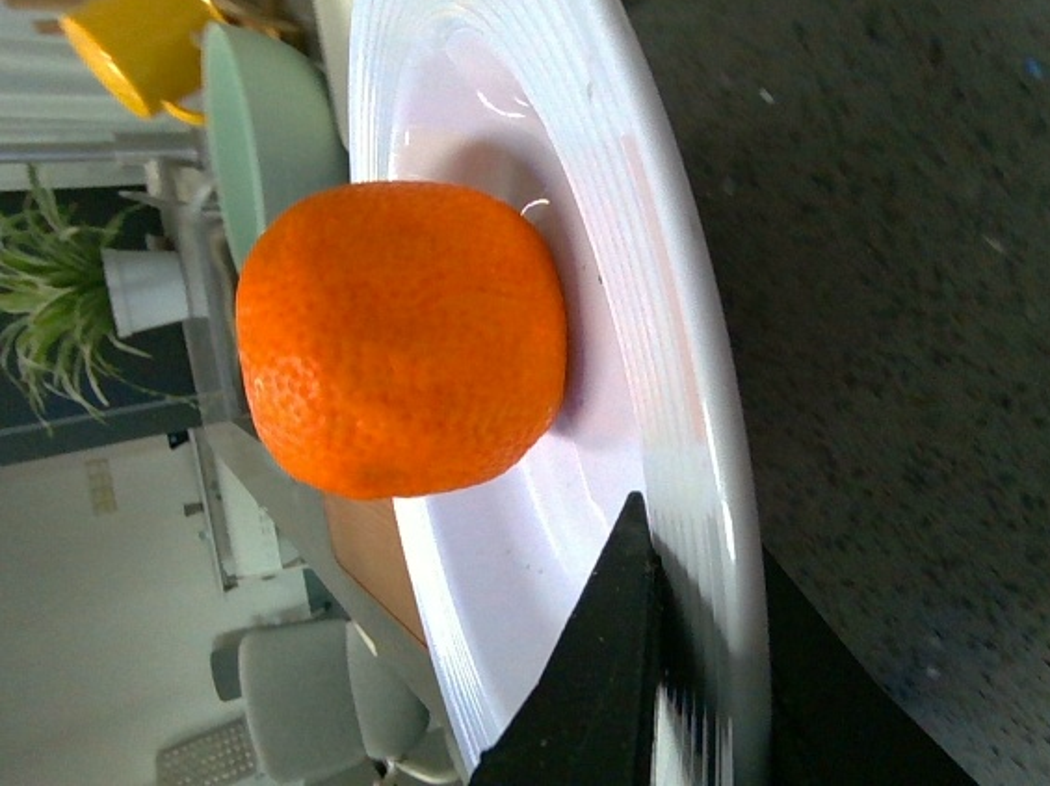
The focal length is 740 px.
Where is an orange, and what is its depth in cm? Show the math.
Position in the image: (402, 313)
Edge pixels: (241, 352), (563, 323)
Size in the image = sqrt((563 - 241)^2 + (352 - 323)^2) = 323 px
Actual size ≈ 6.2 cm
Depth = focal length * actual size / size in the image = 740 * 6.2 / 323 = 14.2 cm
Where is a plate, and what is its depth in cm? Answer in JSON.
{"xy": [523, 23], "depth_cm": 10.1}
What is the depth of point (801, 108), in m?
0.142
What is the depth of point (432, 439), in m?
0.138
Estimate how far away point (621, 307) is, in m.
0.083
